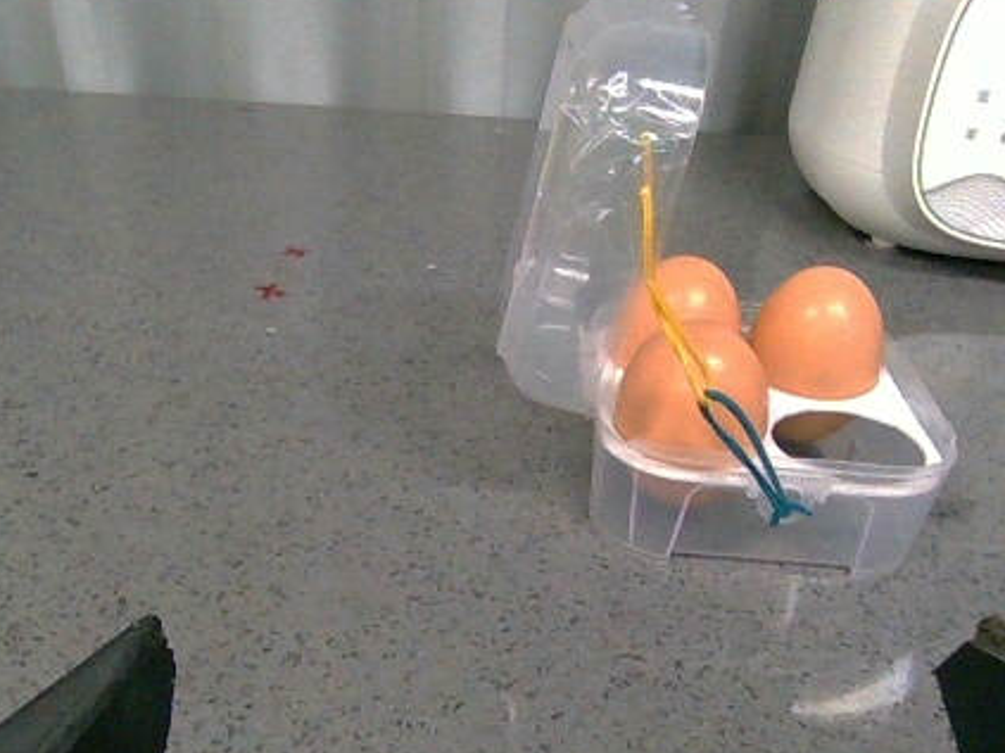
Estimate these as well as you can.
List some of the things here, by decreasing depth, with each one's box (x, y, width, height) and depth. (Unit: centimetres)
- brown egg: [608, 254, 133, 114]; 29.1 cm
- brown egg: [751, 266, 133, 178]; 28.9 cm
- brown egg: [613, 321, 154, 149]; 25.7 cm
- clear plastic egg container: [589, 337, 368, 238]; 25.0 cm

